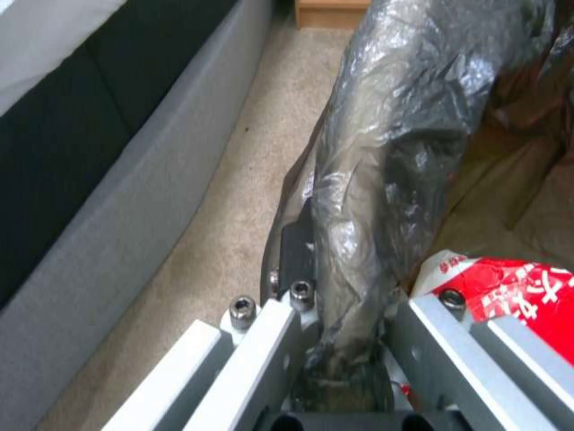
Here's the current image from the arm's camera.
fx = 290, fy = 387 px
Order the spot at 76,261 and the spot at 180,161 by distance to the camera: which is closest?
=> the spot at 76,261
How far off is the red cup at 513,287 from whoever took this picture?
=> ~21.6 cm
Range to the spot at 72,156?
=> ~37.5 cm
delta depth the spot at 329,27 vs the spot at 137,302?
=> ~42.8 cm
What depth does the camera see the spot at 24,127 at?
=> ~31.7 cm
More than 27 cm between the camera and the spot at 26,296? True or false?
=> true
